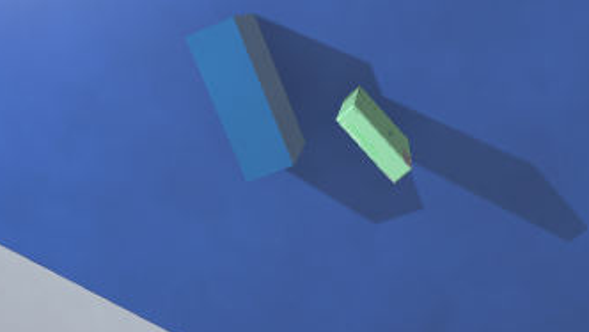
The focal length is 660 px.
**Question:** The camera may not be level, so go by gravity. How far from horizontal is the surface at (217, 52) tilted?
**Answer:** Approx. 0 degrees.

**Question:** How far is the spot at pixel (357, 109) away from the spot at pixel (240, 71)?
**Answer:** Approx. 0.07 m.

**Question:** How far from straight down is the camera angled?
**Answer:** Approx. 16 degrees.

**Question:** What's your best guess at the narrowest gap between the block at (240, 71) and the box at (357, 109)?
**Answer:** Approx. 0.03 m.

